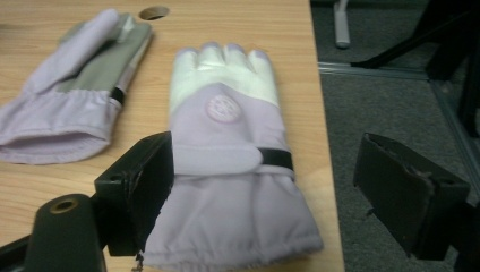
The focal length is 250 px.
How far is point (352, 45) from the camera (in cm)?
133.0
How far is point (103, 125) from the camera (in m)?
0.22
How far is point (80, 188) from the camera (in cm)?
20.6
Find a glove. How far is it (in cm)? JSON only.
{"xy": [57, 120], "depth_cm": 20.9}
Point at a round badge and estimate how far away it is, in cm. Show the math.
Position in the image: (224, 110)
Edge pixels: (207, 108), (240, 108)
Size in pixels = 240 − 207 = 33 px
Physical size ≈ 2.7 cm
Depth = focal length × physical size / size in pixels = 250 × 2.7 / 33 = 20.5 cm
